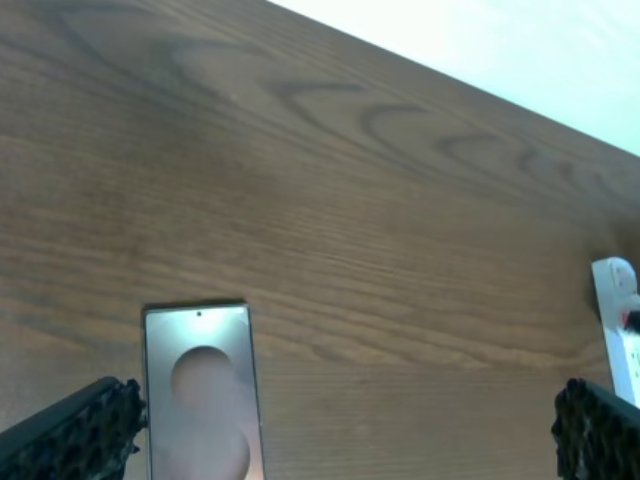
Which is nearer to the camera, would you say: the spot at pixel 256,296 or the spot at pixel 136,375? spot at pixel 136,375
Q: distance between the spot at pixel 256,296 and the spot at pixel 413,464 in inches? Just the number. 7.9
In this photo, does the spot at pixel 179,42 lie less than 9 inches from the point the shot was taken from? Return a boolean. False
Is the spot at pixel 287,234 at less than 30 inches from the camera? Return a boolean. True
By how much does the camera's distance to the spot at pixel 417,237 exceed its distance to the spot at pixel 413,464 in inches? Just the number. 3.0
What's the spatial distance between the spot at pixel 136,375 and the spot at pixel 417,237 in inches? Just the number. 11.4
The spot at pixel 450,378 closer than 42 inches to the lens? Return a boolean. True
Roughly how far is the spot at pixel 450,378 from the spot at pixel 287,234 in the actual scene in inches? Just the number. 8.3
